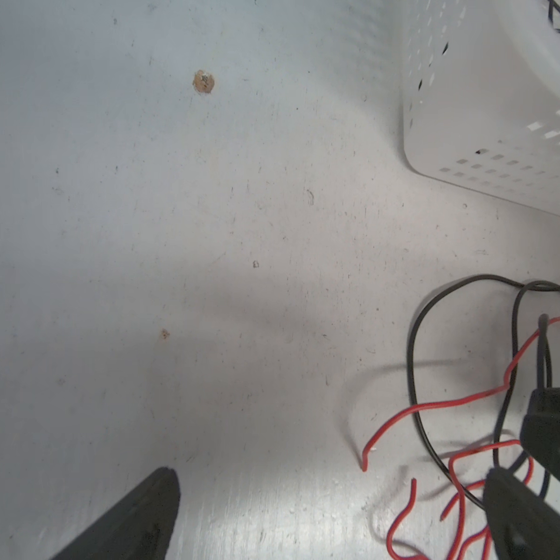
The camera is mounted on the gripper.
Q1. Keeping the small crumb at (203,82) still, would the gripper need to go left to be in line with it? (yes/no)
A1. Yes

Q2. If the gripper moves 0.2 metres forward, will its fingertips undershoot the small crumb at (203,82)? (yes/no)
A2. No

